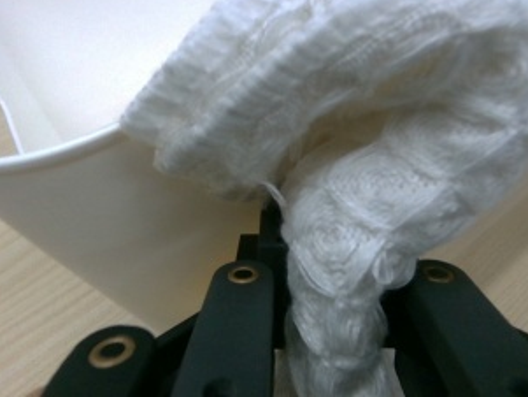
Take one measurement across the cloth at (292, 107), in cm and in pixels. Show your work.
Physical size ~ 6.0 cm
Endpoints: (182, 43), (478, 215)
Size in the image = sqrt((478 - 182)**2 + (215 - 43)**2) = 342 px
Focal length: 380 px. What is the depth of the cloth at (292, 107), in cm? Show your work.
Depth = focal length * physical size / size in the image = 380 * 6.0 / 342 = 6.7 cm
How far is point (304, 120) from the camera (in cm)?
6.9
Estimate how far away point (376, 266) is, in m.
0.066
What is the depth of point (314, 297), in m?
0.069
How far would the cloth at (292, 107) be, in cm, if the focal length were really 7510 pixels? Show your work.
Depth = focal length * physical size / size in the image = 7510 * 6.0 / 342 = 131.8 cm
